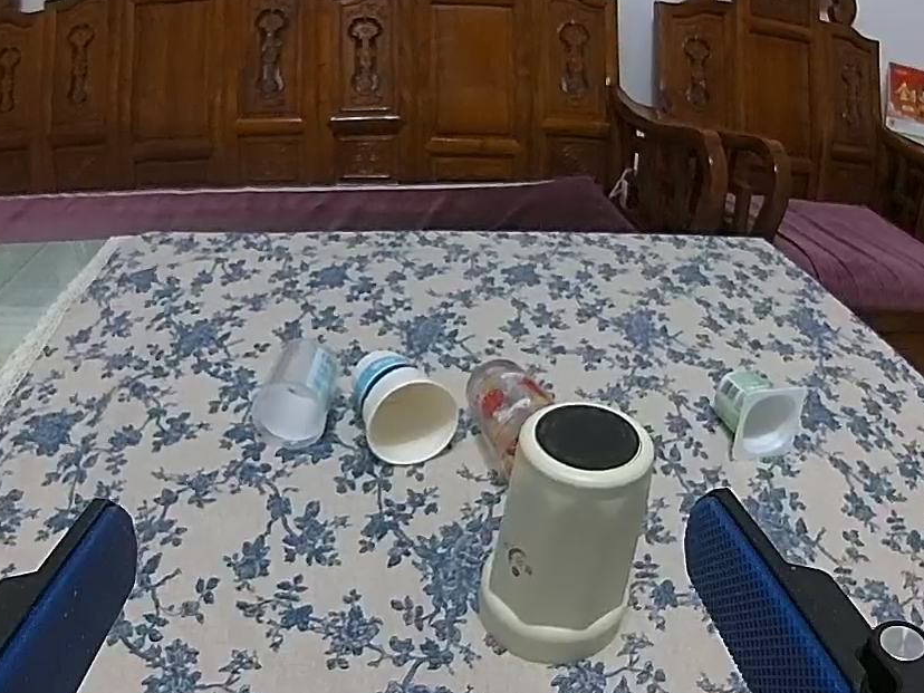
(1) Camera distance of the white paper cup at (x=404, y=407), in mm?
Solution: ~506 millimeters
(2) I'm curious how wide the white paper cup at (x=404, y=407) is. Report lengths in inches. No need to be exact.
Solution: ~4 inches
